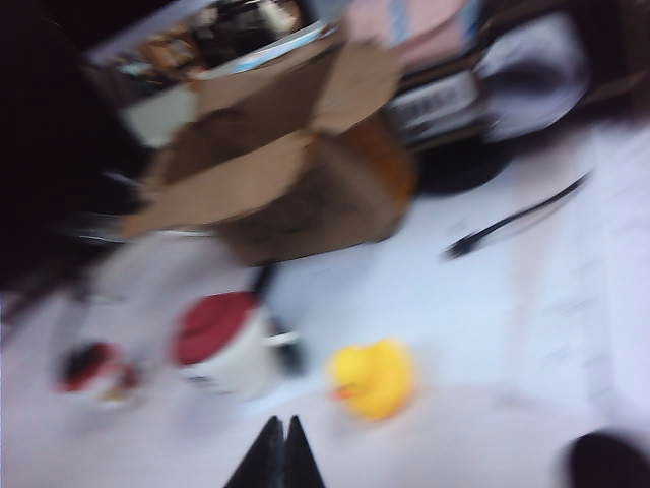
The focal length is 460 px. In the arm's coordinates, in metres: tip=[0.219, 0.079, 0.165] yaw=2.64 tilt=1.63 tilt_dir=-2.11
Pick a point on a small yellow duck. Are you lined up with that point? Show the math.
Small yellow duck: at (375, 379)
Going straight down, the gripper lands: below the picture
Error right in the picture ≈ -0.022 m
Error up in the picture ≈ 0.130 m
Picture right, in the arm's axes = (cos(yaw), sin(yaw)) = (cos(2.64), sin(2.64)) = (-0.877, 0.481)
Picture up, in the arm's axes = (-sin(yaw), cos(yaw)) = (-0.481, -0.877)
Move = error right · picture right + error up · picture up = -0.022 · (-0.877, 0.481) + 0.130 · (-0.481, -0.877) = (-0.043, -0.125) m
Target = tip + move = (0.219, 0.079) + (-0.043, -0.125) = (0.176, -0.046) m
Length of the move = √((-0.043)² + (-0.125)²) = 0.132 m
Lined up (within 0.02 m)? 0.132 ≥ 0.02, so no
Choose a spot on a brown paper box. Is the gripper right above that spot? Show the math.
Brown paper box: at (296, 178)
Going straight down, the gripper lands: below the picture
Error right in the picture ≈ -0.032 m
Error up in the picture ≈ 0.239 m
Picture right, in the arm's axes = (cos(yaw), sin(yaw)) = (cos(2.64), sin(2.64)) = (-0.877, 0.481)
Picture up, in the arm's axes = (-sin(yaw), cos(yaw)) = (-0.481, -0.877)
Move = error right · picture right + error up · picture up = -0.032 · (-0.877, 0.481) + 0.239 · (-0.481, -0.877) = (-0.087, -0.225) m
Target = tip + move = (0.219, 0.079) + (-0.087, -0.225) = (0.132, -0.146) m
Length of the move = √((-0.087)² + (-0.225)²) = 0.241 m
Lined up (within 0.02 m)? 0.241 ≥ 0.02, so no
